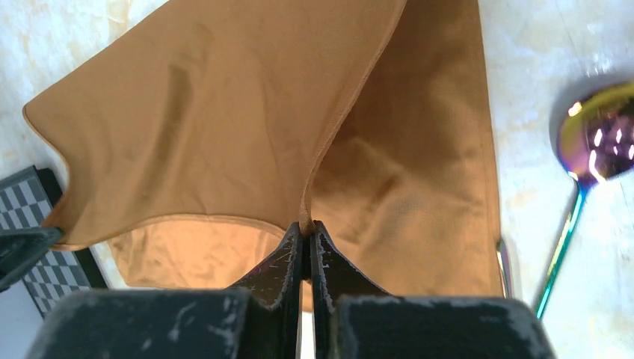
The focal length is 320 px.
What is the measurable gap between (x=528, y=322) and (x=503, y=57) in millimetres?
171

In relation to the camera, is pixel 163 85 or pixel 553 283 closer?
pixel 553 283

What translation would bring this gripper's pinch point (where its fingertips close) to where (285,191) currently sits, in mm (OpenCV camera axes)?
(-22, -12, 112)

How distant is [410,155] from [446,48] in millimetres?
65

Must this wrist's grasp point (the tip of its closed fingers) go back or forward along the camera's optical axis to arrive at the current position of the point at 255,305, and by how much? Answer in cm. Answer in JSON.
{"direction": "back", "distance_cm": 11.2}

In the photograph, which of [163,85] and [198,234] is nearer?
[163,85]

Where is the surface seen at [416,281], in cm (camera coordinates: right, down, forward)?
(7.0, 7.1, 22.8)

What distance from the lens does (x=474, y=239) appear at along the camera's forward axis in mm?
199

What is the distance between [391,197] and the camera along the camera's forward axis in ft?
0.72

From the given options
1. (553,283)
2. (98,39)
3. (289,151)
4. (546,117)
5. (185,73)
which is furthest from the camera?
(98,39)

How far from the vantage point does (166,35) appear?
27.1cm

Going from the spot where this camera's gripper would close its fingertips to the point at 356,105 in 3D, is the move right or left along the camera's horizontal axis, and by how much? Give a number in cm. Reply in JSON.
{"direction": "right", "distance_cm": 3.0}

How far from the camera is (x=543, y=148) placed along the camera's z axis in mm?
168

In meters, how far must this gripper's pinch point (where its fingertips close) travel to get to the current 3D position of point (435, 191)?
0.10

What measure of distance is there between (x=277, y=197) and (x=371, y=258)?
90mm

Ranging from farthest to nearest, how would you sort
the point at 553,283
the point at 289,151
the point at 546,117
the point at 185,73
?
the point at 185,73
the point at 289,151
the point at 553,283
the point at 546,117

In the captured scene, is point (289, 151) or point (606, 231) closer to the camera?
point (606, 231)

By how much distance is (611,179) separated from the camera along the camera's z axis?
0.519 ft

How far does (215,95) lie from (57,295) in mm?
566

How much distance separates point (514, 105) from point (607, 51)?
1.62 inches

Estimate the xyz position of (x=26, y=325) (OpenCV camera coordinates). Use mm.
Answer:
(-621, 307, 683)

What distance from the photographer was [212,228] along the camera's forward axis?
321 millimetres

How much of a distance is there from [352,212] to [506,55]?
0.13 metres

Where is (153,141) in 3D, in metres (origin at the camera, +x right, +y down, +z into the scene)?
(-0.160, -0.039, 0.314)

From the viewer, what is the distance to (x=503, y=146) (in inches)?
6.98

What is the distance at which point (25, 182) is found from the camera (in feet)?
1.57

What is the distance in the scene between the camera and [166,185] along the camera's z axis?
0.33m
